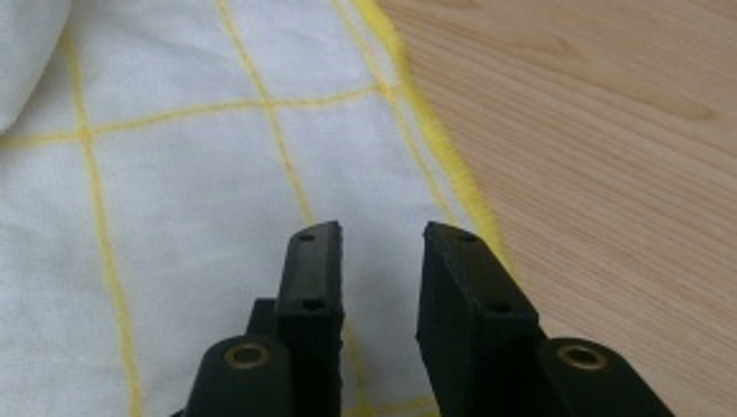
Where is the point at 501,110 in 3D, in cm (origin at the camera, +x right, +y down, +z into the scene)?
(3.9, -2.9, 16.9)

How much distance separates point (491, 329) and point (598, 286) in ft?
0.276

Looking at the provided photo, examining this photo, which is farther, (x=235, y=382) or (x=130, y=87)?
(x=130, y=87)

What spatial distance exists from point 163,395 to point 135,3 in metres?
0.116

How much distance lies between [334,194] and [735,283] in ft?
0.361

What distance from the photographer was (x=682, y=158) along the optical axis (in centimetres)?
17.3

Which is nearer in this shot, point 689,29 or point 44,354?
point 44,354

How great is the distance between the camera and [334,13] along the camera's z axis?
0.579 ft

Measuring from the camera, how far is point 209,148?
0.142m

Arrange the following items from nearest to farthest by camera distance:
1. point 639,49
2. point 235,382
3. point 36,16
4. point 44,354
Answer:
point 235,382 → point 44,354 → point 36,16 → point 639,49

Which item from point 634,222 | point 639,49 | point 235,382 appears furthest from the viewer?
point 639,49

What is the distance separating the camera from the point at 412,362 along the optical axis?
12.5 centimetres

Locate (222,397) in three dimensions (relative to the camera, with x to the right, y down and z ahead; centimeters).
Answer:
(-1.6, 2.1, 6.0)

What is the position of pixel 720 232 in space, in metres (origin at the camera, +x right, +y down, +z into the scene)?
(0.098, 0.007, 0.161)

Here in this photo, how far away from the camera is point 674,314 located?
145 mm

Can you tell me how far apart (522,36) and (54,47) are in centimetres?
14.2

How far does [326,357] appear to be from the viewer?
0.073 metres

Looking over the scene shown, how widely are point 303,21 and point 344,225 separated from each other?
0.071 m

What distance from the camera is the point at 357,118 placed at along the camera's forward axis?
0.157 meters

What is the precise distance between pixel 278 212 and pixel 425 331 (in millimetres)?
58

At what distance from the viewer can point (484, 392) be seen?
7.4cm

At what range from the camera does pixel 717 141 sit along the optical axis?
180 mm

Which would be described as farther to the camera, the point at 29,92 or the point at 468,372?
the point at 29,92
